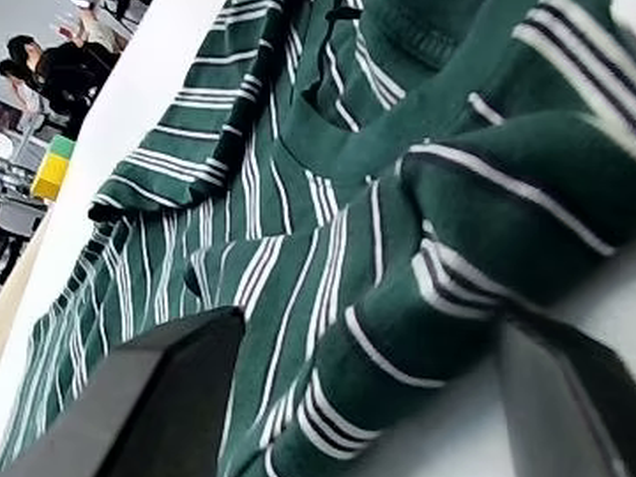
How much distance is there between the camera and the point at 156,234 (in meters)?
0.30

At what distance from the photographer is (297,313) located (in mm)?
144

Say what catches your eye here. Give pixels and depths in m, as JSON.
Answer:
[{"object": "shirt", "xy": [513, 161], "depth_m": 0.085}]

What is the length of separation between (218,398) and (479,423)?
5.0 centimetres

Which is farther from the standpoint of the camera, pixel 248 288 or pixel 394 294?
pixel 248 288

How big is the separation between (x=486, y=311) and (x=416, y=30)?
9.3 cm

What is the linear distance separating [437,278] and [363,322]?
0.057 ft

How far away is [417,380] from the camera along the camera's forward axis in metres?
0.10

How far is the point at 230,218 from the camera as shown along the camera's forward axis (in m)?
0.23

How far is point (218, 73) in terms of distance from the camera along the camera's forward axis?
287 mm

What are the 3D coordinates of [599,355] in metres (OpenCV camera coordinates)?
(0.036, 0.015, 0.067)

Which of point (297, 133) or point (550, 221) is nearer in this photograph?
point (550, 221)

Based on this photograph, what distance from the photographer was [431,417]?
0.11m

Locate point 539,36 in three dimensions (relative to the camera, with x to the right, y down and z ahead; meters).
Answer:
(0.039, -0.036, 0.095)

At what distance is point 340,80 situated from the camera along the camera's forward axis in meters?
0.19

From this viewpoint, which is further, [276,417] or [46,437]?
[276,417]

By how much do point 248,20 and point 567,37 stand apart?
0.676 feet

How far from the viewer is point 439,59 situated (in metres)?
0.14
